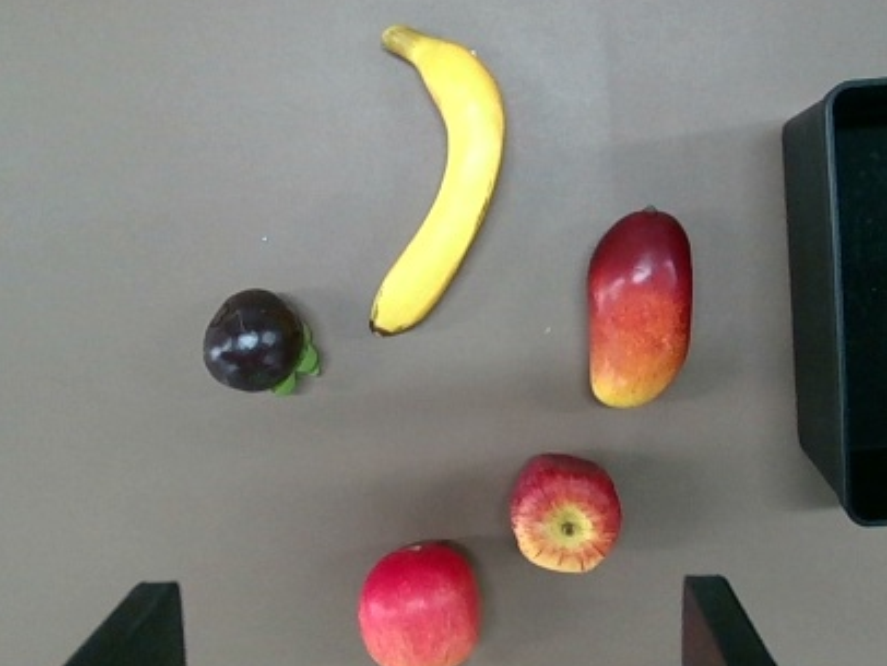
Operator: Which has less clearance from the photo's top edge, the banana or the apple?
Robot: The banana
Operator: Which is safer from a crop that removes the bottom part of the photo, the apple or the banana?
Robot: The banana
